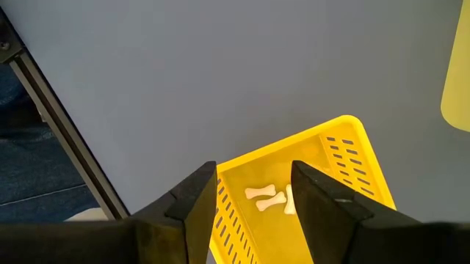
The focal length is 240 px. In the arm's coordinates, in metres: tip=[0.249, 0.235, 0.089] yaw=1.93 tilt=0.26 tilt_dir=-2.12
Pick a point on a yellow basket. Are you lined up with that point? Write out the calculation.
Yellow basket: pixel (345, 150)
Where the gripper would land: (261, 154)
Offset right in the picture ~ 0.055 m
Offset up in the picture ~ -0.001 m
Picture right, in the arm's axes = (cos(yaw), sin(yaw)) = (cos(1.93), sin(1.93)) = (-0.352, 0.936)
Picture up, in the arm's axes = (-sin(yaw), cos(yaw)) = (-0.936, -0.352)
Move = offset right * picture right + offset up * picture up = 0.055 * (-0.352, 0.936) + (-0.001) * (-0.936, -0.352) = (-0.018, 0.052) m
Goal = tip + move = (0.249, 0.235) + (-0.018, 0.052) = (0.231, 0.287) m
Length of the move = sqrt((-0.018)**2 + 0.052**2) = 0.055 m
Lined up (within 0.02 m)? 0.055 >= 0.02, so no
